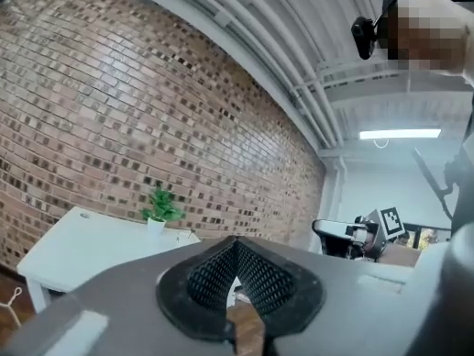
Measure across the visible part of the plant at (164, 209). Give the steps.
Physical size ≈ 20.0 cm
Endpoints: (150, 201), (180, 219)
Size in the image = sqrt((180 - 150)^2 + (219 - 201)^2) = 35 px
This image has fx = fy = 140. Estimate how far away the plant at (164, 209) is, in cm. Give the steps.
Distance from the camera = focal length * physical size / size in the image = 140 * 20.0 / 35 = 80.0 cm
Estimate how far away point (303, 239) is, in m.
2.377
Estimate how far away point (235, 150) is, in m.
1.229
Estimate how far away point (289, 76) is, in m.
1.357
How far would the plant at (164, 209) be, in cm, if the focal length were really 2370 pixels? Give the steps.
Distance from the camera = focal length * physical size / size in the image = 2370 * 20.0 / 35 = 1354.3 cm
